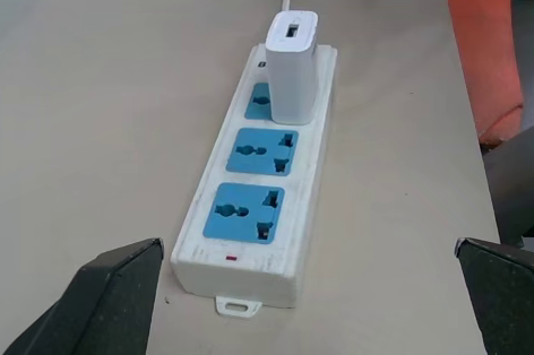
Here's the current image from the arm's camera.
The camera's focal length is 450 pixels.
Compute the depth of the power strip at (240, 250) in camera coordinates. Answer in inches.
8.0 inches

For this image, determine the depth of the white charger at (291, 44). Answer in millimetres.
214 millimetres

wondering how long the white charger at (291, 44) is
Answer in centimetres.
5.7 centimetres

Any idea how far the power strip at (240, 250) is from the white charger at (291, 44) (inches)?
4.0 inches

